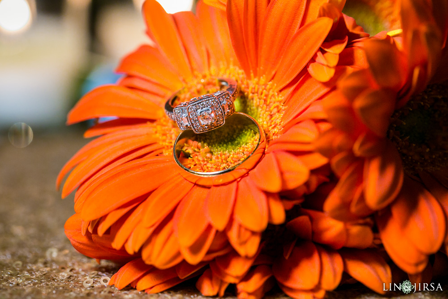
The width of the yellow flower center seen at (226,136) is 30 mm.
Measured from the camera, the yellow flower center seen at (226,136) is 138 mm away.
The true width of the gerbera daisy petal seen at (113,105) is 8 mm.
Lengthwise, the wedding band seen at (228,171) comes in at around 19 mm.
